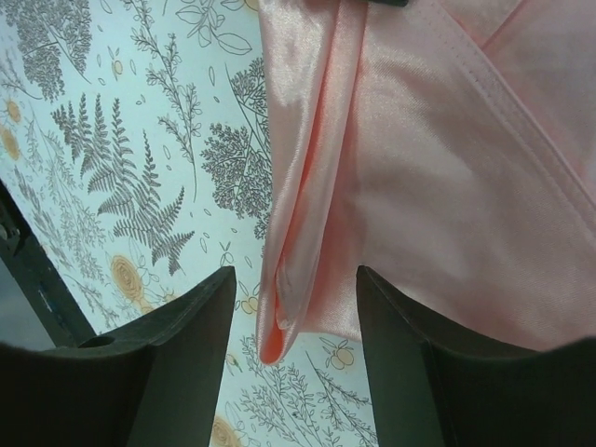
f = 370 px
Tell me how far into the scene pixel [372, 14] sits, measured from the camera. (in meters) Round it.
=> 0.13 m
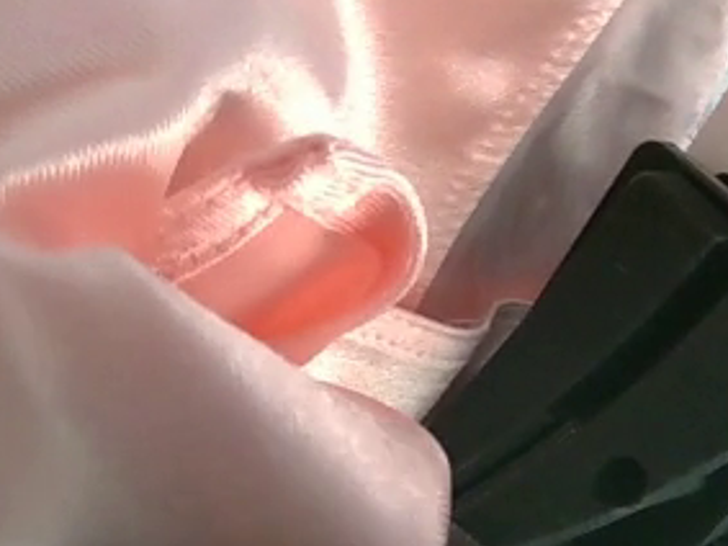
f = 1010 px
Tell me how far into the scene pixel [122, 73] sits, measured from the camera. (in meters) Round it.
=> 0.09 m
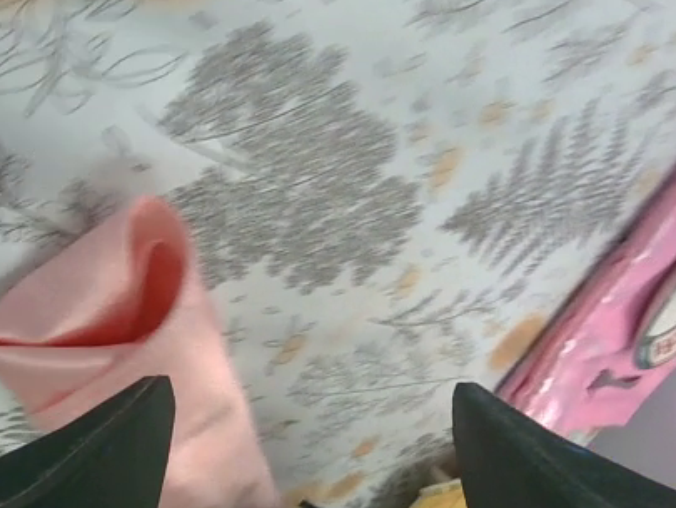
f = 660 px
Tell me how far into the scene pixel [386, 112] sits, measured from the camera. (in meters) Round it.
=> 0.22 m
